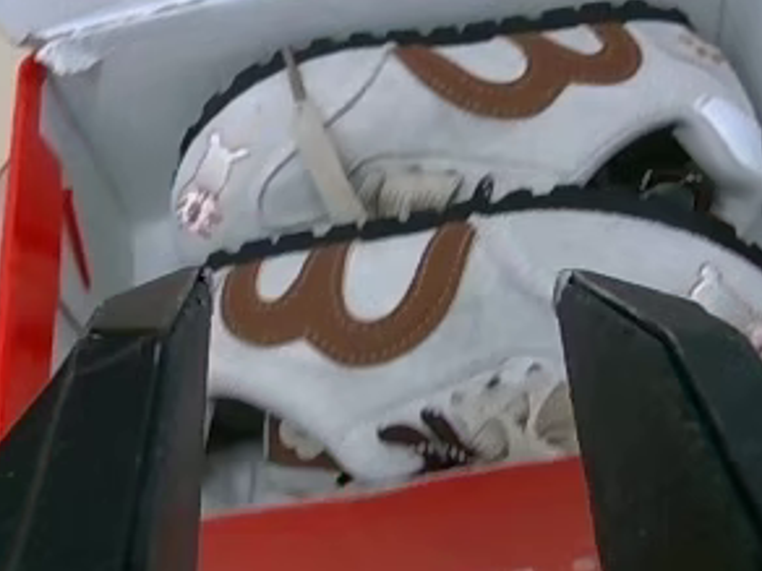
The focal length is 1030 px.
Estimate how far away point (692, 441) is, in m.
0.07
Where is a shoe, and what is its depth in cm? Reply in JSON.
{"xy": [358, 129], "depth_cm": 24.7}
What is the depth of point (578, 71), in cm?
24.5
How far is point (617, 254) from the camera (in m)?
0.21
